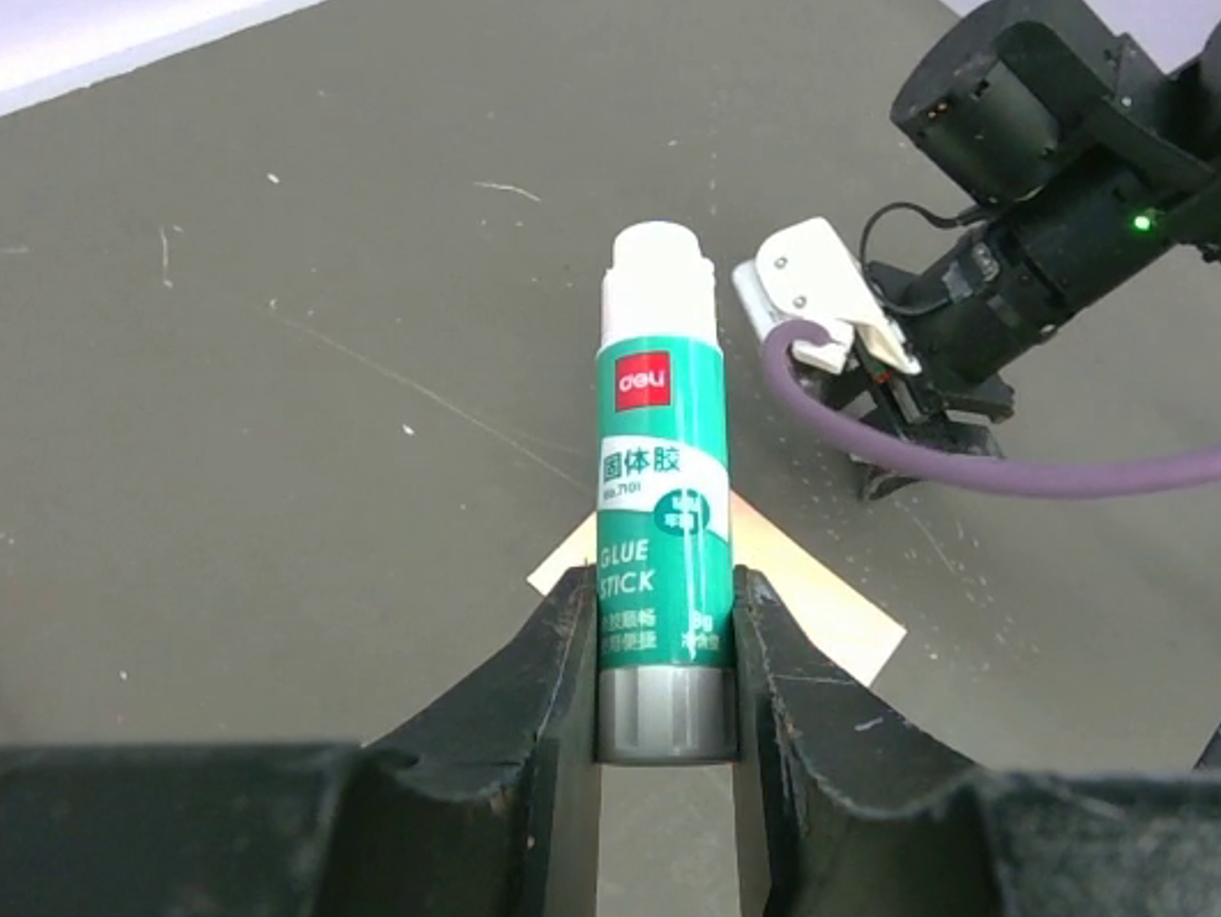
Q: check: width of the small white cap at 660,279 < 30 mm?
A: Yes
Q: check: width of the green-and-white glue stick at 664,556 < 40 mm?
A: Yes
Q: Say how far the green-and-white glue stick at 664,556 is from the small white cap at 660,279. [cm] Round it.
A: 4
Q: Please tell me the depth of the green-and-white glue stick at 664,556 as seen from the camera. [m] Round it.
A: 0.13
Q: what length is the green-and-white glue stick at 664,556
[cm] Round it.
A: 8
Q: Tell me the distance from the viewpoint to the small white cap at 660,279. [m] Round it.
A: 0.14
